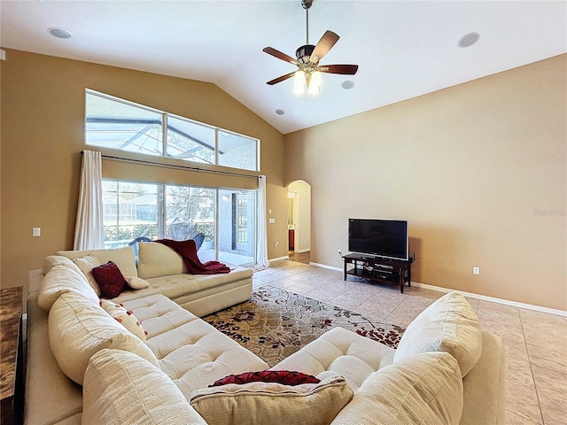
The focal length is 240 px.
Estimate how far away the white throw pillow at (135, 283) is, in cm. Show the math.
Endpoints: (126, 283), (149, 283)
True size ≈ 26.7 cm
Apparent size = 149 − 126 = 23 px
Distance = focal length × true size ÷ apparent size = 240 × 26.7 ÷ 23 = 278.6 cm
